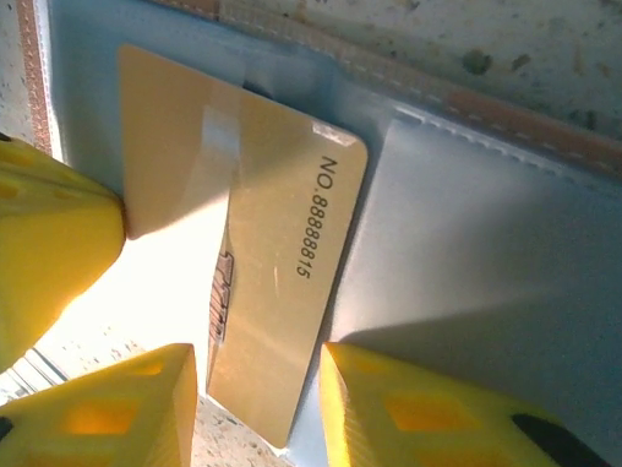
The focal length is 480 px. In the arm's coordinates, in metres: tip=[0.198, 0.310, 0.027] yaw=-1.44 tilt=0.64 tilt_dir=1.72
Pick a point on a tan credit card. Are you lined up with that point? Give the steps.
Tan credit card: pixel (299, 166)
Going straight down, the gripper lands at: (291, 330)
Error right in the picture ≈ 0.001 m
Error up in the picture ≈ 0.037 m
Picture right, in the arm's axes = (cos(yaw), sin(yaw)) = (cos(-1.44), sin(-1.44)) = (0.130, -0.991)
Picture up, in the arm's axes = (-sin(yaw), cos(yaw)) = (0.991, 0.130)
Move = error right × picture right + error up × picture up = 0.001 × (0.130, -0.991) + 0.037 × (0.991, 0.130) = (0.037, 0.004) m
Goal = tip + move = (0.198, 0.310) + (0.037, 0.004) = (0.235, 0.314) m
Distance to move = √(0.037² + 0.004²) = 0.037 m
Lined up (within 0.02 m)? 0.037 ≥ 0.02, so no
